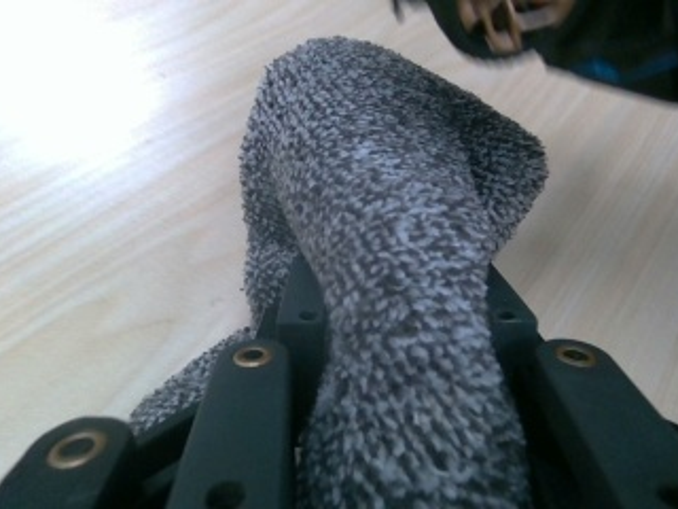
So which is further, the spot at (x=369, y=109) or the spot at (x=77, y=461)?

My answer is the spot at (x=369, y=109).

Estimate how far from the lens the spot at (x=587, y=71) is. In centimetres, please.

The camera is 7.2 cm from the spot at (x=587, y=71).

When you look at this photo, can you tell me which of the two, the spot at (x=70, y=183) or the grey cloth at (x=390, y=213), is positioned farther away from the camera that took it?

Farther: the spot at (x=70, y=183)

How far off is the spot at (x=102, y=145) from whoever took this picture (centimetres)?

18.8 cm or so.

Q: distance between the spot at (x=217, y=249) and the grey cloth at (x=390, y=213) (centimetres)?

Looks like 10.7 cm.

